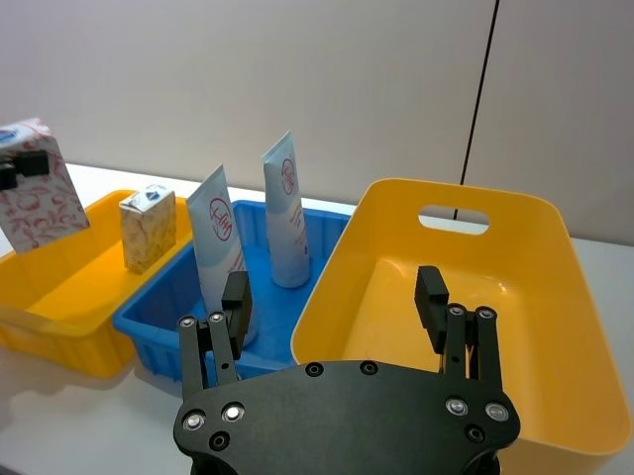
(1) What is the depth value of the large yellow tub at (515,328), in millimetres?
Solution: 386
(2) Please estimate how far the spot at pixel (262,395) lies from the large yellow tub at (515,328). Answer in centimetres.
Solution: 34.8
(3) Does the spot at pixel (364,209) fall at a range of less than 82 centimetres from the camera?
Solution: yes
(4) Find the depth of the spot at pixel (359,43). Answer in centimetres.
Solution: 48.5
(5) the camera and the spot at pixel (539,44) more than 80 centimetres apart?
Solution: no
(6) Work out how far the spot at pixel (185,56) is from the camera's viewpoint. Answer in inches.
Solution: 22.5
